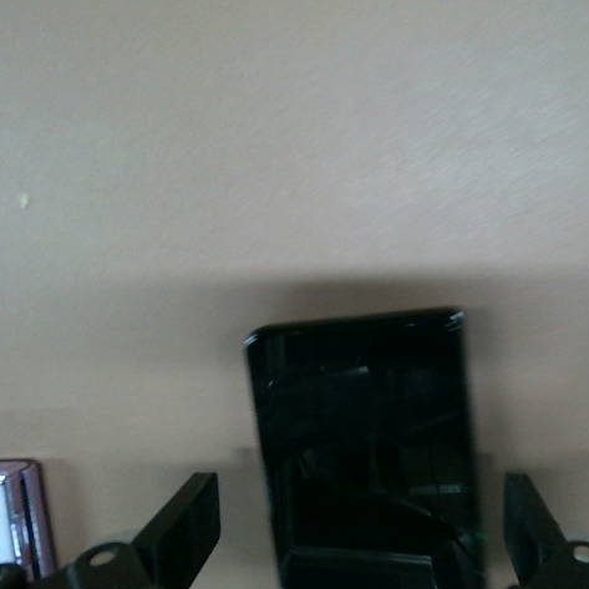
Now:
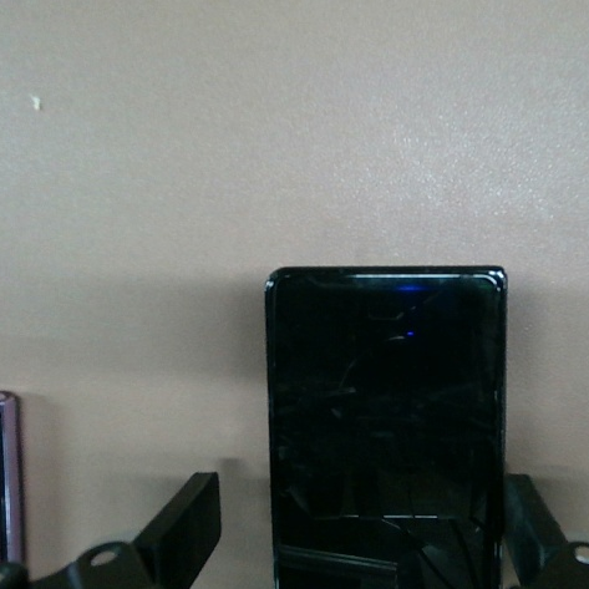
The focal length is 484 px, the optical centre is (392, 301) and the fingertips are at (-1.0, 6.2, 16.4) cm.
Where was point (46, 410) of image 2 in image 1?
[65, 471]
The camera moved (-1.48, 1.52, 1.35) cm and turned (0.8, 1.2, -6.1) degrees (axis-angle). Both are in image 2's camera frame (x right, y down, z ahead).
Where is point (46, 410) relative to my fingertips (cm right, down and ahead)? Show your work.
In image 1: (65, 471)
Lens distortion: small
Corrected for the turn = (65, 471) rotated by (-0.8, -1.2, 6.1) degrees = (31, 444)
Parallax in y = 444 - 410 = 34 px
Pixels from centre = 444 - 301 = 143 px
Depth = (focal length * move down - pixels from centre * move ahead) / parallax = (484 * 1.52 - 143 * 1.35) / 34 = (735.68 - 193.05) / 34 = 542.63 / 34 = 16.0 cm
Right of the camera ~ -11.6 cm
Down from the camera ~ 3.6 cm
Offset = (right, down, depth) - fingertips = (-11.6, 3.6, 16.0) - (-1.0, 6.2, 16.4) = (-10.6, -2.6, -0.4) cm
Between the fingers? no
